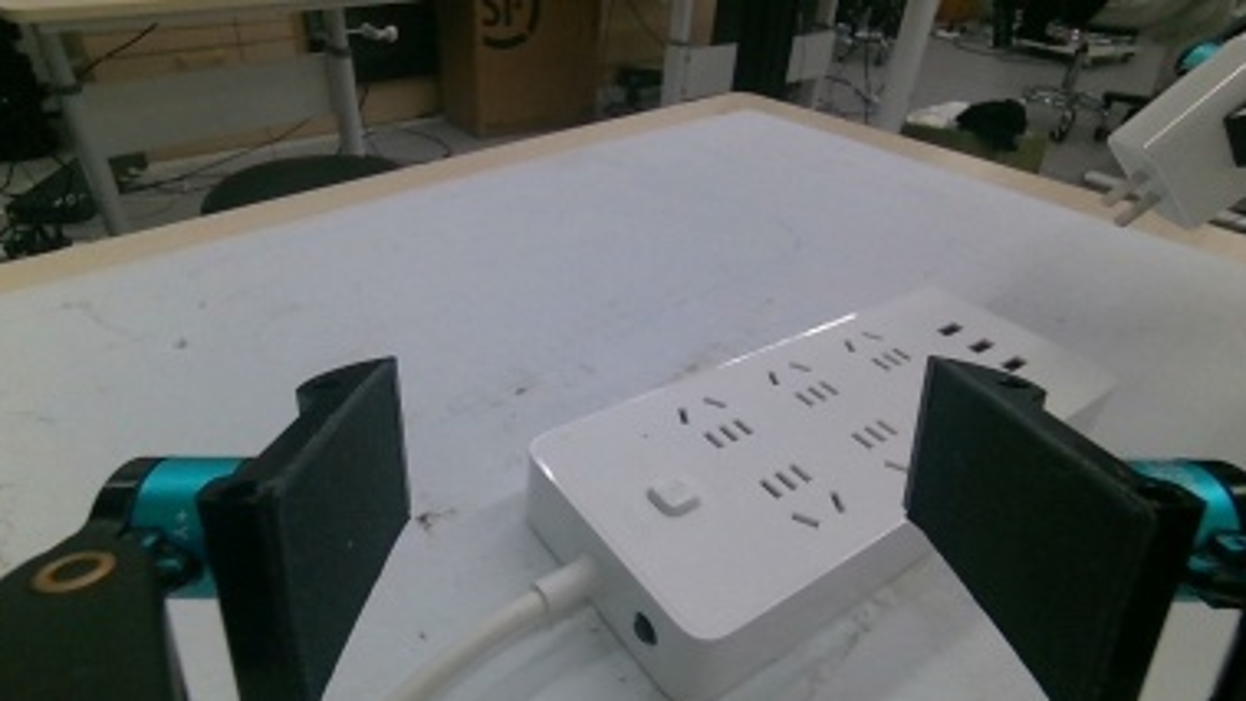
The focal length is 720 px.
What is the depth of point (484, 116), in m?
2.503
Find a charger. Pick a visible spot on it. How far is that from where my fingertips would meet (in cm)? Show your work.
Where the fingertips would meet: pixel (656, 442), depth ≈ 11.4 cm
Charger: pixel (1198, 133), depth ≈ 25.3 cm
Ahead = object depth − fingertip depth = 25.3 − 11.4 = 13.9 cm
Right of the fingertips ≈ 20.5 cm
Down from the fingertips ≈ -10.1 cm
Straight-line distance = √(ahead² + right² + down²) = √(13.9² + 20.5² + (-10.1)²) = 26.7 cm
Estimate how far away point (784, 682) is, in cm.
19.4
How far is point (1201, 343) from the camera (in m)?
0.353
